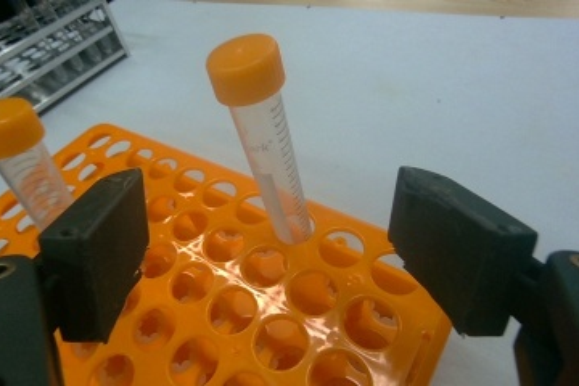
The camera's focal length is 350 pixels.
Operator: Which of these is closer to the viewer: the metal rack at <18, 61> or the orange rack at <254, 309>?
Robot: the orange rack
Operator: Where along the depth axis is the orange cap at <245, 69>, counting from the camera? (in inches) A rough figure will do. Don't use digits.
Robot: four inches
